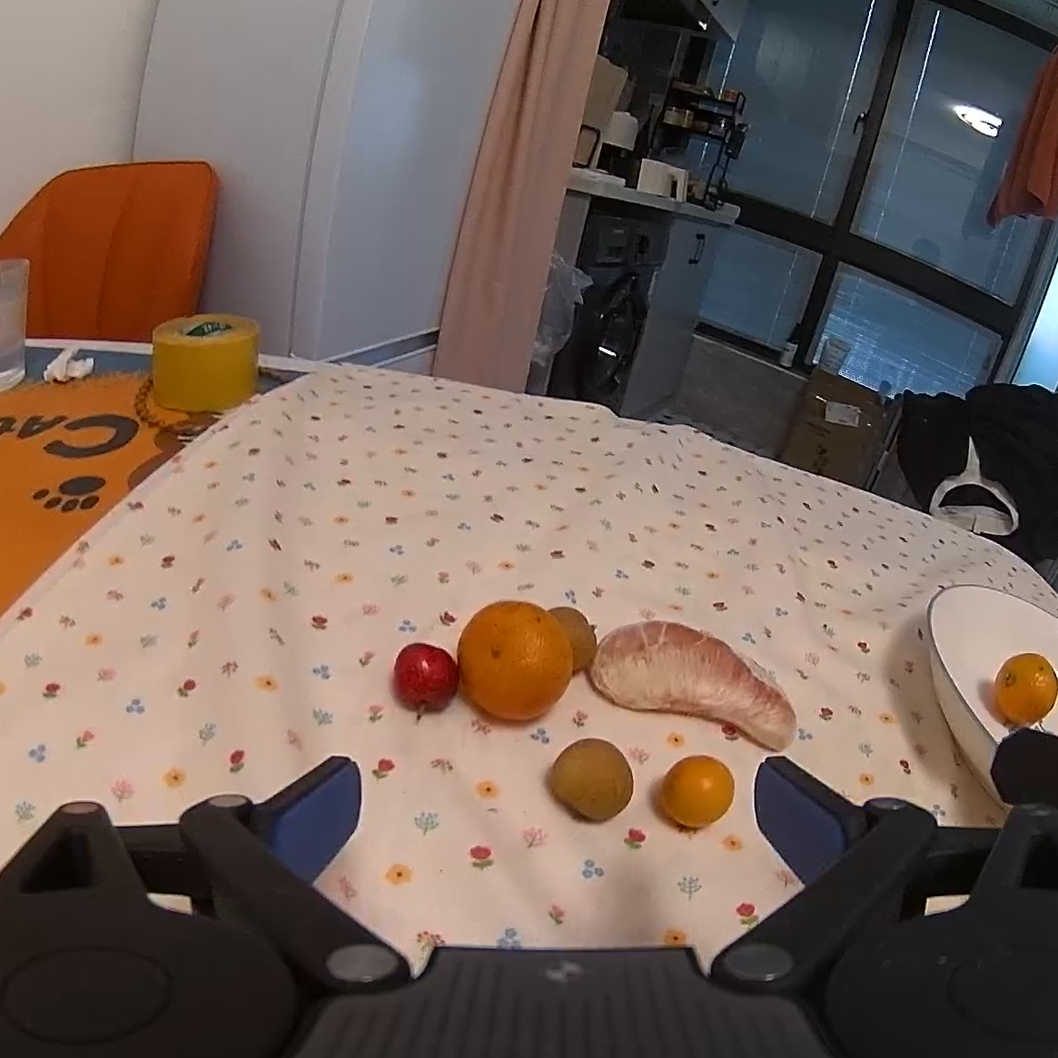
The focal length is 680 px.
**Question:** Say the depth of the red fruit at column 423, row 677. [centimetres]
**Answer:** 23.2cm

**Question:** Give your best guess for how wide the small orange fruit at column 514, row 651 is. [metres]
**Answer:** 0.041m

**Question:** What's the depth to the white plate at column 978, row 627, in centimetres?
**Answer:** 34.9cm

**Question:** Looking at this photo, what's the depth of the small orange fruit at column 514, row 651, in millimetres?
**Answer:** 233mm

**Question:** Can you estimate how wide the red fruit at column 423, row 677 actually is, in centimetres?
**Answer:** 2.3cm

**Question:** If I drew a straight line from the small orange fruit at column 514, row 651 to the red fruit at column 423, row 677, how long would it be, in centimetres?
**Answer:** 3.3cm

